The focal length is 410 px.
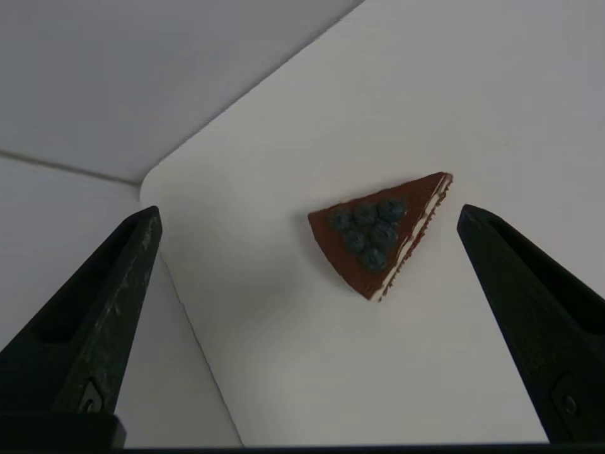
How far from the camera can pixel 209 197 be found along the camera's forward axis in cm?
36.2

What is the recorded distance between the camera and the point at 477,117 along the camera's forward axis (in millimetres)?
286

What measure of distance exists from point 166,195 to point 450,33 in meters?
0.273

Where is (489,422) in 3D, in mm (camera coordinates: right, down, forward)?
(121, 127, 271)

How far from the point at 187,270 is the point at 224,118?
0.467ft

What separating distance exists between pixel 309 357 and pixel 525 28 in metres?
0.277

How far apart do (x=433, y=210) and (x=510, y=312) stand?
0.174 meters

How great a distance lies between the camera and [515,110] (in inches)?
10.93

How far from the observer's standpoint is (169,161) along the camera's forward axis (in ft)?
1.253

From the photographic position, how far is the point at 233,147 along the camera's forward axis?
1.169 feet

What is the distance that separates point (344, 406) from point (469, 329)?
107mm

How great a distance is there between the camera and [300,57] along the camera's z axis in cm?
33.9

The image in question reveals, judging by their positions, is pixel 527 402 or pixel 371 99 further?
pixel 371 99

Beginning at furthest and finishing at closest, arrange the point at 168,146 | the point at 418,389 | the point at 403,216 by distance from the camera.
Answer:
the point at 168,146, the point at 418,389, the point at 403,216

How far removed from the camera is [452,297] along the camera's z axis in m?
0.284

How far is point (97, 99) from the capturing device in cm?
27.9

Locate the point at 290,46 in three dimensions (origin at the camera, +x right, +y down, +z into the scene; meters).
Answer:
(-0.010, -0.148, 0.331)

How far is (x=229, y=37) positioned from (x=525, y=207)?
0.770 ft

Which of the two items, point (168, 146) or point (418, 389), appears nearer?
point (418, 389)

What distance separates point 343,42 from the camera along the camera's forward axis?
326 millimetres

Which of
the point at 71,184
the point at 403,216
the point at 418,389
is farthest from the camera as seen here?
the point at 71,184

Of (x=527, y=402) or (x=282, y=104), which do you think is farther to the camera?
(x=282, y=104)

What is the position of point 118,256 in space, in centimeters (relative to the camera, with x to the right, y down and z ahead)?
(-4.4, 0.7, 9.5)
